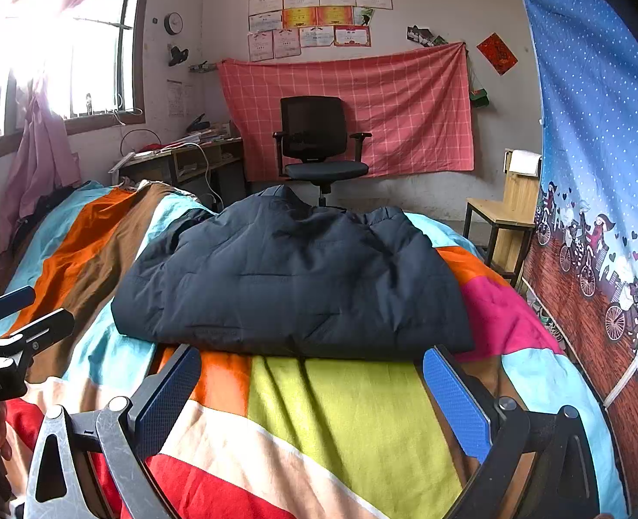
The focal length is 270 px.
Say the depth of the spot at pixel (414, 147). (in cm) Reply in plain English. Looking through the camera, the spot at pixel (414, 147) is about 182.8 cm away.
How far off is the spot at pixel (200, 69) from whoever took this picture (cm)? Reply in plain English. In camera coordinates, the spot at pixel (200, 69) has a depth of 149.8 cm.
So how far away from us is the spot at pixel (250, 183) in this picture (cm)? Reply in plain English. The spot at pixel (250, 183) appears at a camera distance of 205.8 cm.
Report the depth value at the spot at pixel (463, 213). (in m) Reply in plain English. The spot at pixel (463, 213) is at a depth of 2.015 m.
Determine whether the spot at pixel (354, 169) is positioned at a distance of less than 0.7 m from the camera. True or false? False
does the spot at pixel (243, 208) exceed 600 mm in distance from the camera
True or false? False
